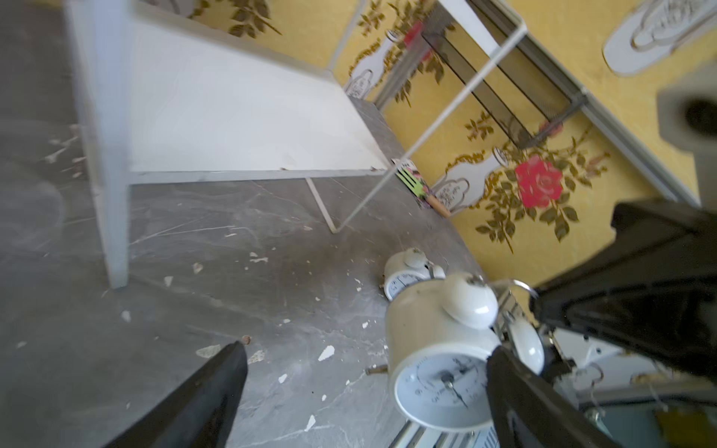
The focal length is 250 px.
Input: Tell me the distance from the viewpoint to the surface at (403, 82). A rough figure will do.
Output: 35in
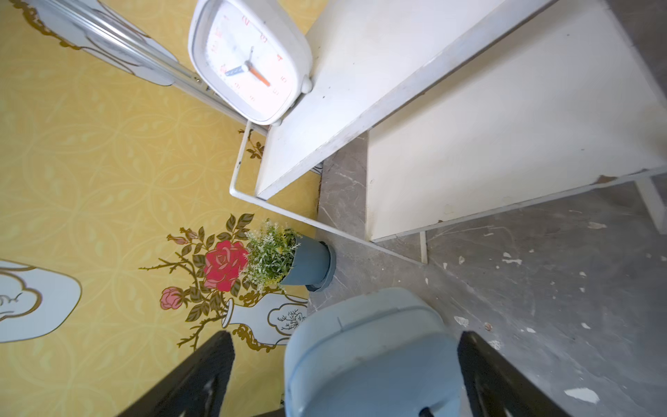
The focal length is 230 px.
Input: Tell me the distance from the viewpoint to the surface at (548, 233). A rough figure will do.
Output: 13in
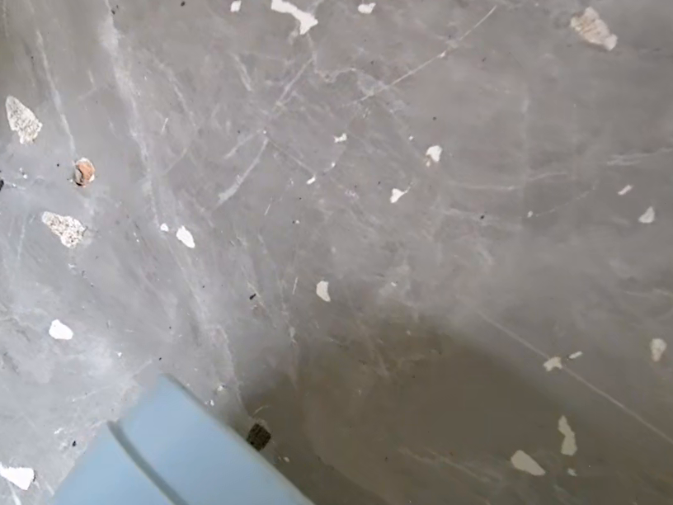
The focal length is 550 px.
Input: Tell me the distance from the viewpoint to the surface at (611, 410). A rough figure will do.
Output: 7in
